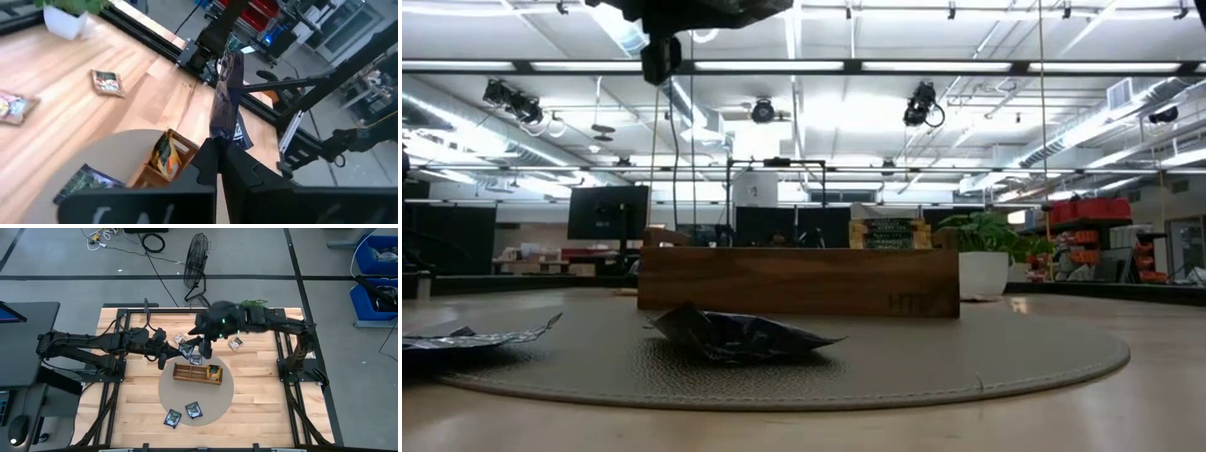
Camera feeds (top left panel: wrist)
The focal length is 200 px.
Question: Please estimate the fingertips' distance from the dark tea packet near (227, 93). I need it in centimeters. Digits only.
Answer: 3

